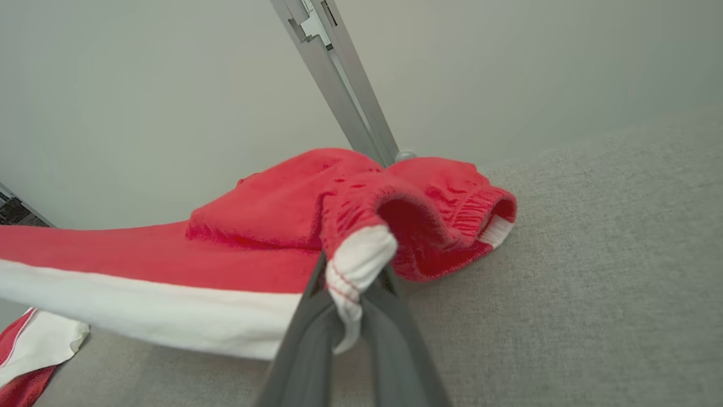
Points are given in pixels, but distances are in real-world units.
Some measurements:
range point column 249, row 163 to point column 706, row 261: 64.4 centimeters
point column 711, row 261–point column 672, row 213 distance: 3.4 centimeters
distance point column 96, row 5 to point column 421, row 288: 65.0 centimeters
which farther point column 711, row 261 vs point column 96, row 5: point column 96, row 5
